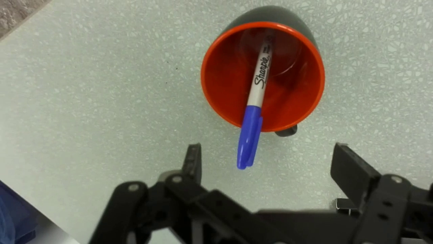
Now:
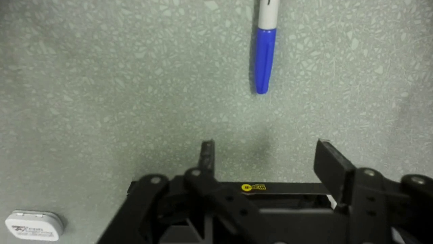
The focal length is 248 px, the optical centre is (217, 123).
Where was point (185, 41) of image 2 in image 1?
[418, 98]
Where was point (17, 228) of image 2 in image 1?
hidden
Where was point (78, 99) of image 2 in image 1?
[315, 140]
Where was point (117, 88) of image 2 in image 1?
[349, 132]
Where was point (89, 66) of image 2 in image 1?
[333, 119]
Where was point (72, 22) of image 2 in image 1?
[331, 94]
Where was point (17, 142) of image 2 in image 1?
[259, 169]
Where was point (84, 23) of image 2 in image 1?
[339, 94]
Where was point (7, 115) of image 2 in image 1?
[261, 152]
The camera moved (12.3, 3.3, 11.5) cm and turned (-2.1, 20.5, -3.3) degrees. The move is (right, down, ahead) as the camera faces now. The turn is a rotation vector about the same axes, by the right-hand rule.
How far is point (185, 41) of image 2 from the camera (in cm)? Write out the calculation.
Match in image 1: (418, 98)
Lens distortion: small
With the camera's turn undone = (418, 98) rotated by (2.1, -20.5, 3.3) degrees = (302, 101)
Parallax in x = 302 - 185 = 117 px
Pixels from centre = 302 - 217 = 85 px
Depth = (focal length × move right - pixels from centre × move ahead) / parallax = (248 × 12.3 - 85 × 11.5) / 117 = (3050.4 - 977.5) / 117 = 2072.9 / 117 = 17.7 cm
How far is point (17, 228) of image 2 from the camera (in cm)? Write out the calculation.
Match in image 1: hidden, so can't triangulate
Depth by eye ≈ 31.3 cm
